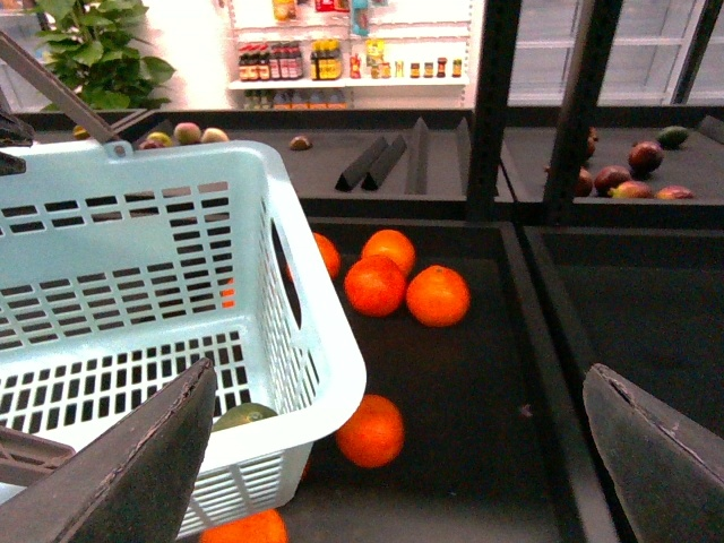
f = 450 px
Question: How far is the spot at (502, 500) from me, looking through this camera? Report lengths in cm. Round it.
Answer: 47 cm

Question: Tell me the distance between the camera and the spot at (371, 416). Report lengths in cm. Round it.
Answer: 49 cm

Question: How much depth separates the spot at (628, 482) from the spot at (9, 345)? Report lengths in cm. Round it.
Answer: 34 cm

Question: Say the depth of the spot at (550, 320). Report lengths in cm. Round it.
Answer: 64 cm

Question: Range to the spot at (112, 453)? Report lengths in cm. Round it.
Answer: 7 cm

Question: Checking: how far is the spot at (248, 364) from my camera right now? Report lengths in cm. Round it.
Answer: 43 cm

